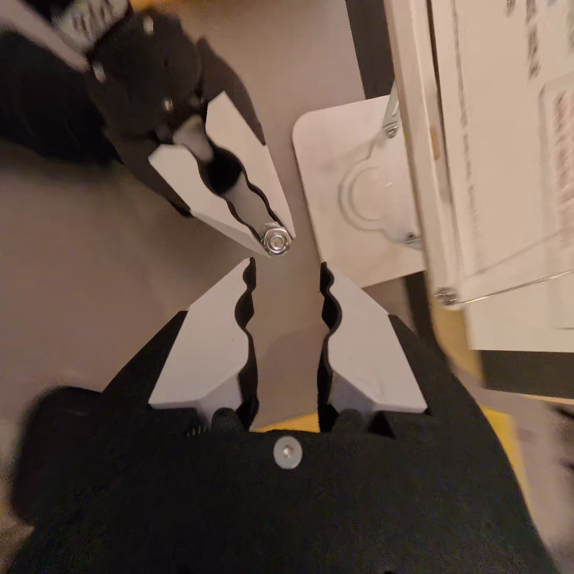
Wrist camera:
Prompt: Please compare the white base plate at 341,174 and pixel 475,392 and say which is nearer to the camera.
Response: the white base plate at 341,174

Prompt: Guess how far pixel 395,442 is from the lens. No need to be exact. Say it as you would aloud.
Response: five centimetres

Prompt: Pixel 90,148 is how far from the camera? No need to be exact. Say it as you would aloud.
Response: twenty-four centimetres

Prompt: What is the range offset of pixel 293,411 behind pixel 473,157? No need to be exact. Say it as you would aloud.
Response: twenty centimetres

Prompt: Determine whether pixel 183,364 is positioned at a distance of less than 10 centimetres from the camera.
Response: yes

